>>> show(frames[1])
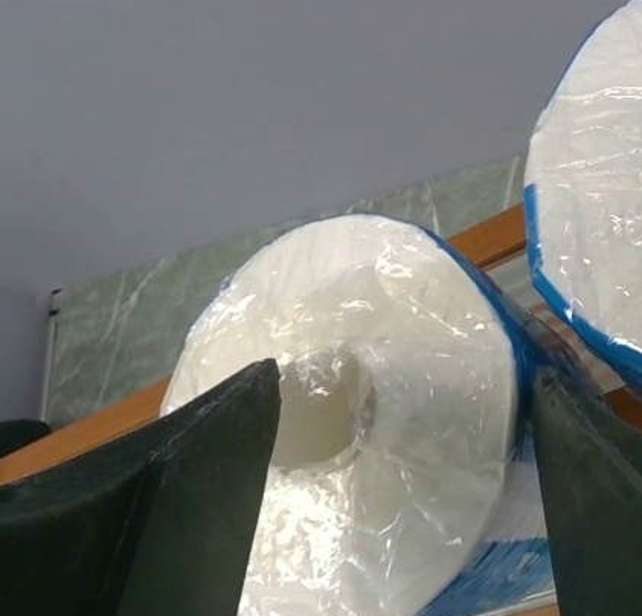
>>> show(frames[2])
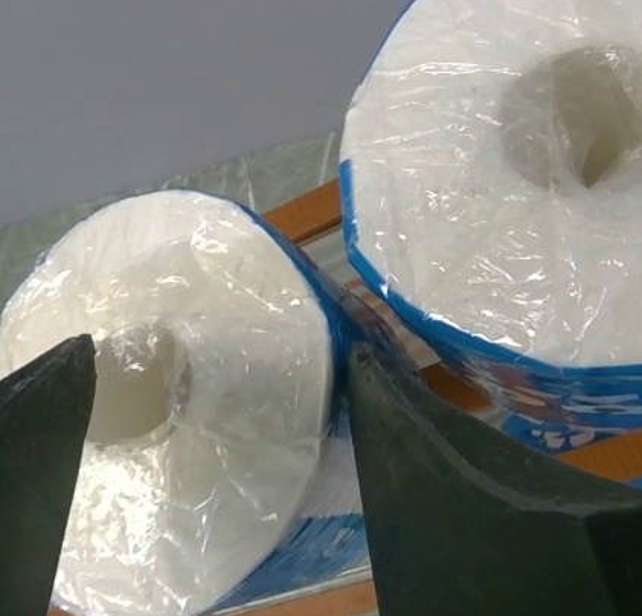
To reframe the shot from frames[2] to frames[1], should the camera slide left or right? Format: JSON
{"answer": "left"}
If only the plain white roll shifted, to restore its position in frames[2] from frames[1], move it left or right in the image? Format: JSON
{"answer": "left"}
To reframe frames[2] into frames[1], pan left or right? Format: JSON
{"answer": "left"}
